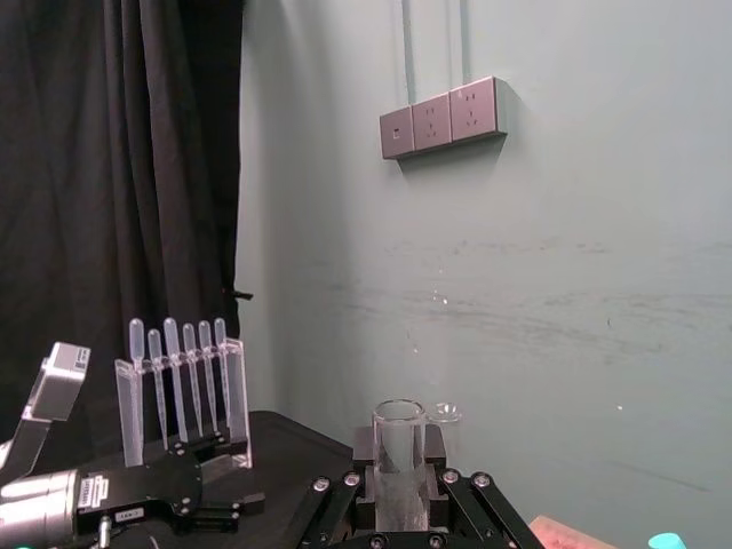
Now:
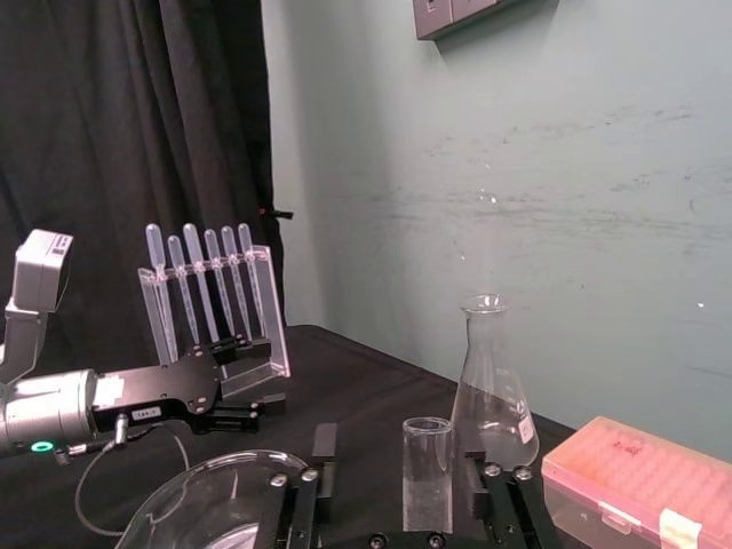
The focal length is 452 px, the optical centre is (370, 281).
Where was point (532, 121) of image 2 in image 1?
[479, 238]
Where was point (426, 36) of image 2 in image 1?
[390, 156]
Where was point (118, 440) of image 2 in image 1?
[102, 544]
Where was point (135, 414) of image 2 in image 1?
[118, 516]
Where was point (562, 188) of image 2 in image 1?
[504, 297]
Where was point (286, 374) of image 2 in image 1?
[248, 465]
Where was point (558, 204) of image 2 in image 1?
[501, 310]
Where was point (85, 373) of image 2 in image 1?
[72, 475]
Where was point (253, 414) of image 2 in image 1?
[235, 515]
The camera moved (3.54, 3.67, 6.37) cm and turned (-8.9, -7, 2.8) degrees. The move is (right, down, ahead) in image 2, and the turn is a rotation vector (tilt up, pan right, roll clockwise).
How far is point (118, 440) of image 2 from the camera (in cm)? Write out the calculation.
In image 1: (102, 544)
Lens distortion: small
Without the rotation = (102, 544) rotated by (8.9, 7, -2.8) degrees = (197, 455)
Parallax in x = 197 - 118 = 79 px
Pixels from centre = 197 - 370 = -173 px
Depth = (focal length * move right - pixels from centre * move ahead) / parallax = (452 * 3.54 - (-173) * 6.37) / 79 = (1600.08 - (-1102.01)) / 79 = 2702.09 / 79 = 34.2 cm
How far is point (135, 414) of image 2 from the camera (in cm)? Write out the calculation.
In image 1: (118, 516)
Lens distortion: small
Without the rotation = (118, 516) rotated by (8.9, 7, -2.8) degrees = (208, 432)
Parallax in x = 208 - 135 = 73 px
Pixels from centre = 208 - 370 = -162 px
Depth = (focal length * move right - pixels from centre * move ahead) / parallax = (452 * 3.54 - (-162) * 6.37) / 73 = (1600.08 - (-1031.94)) / 73 = 2632.02 / 73 = 36.1 cm
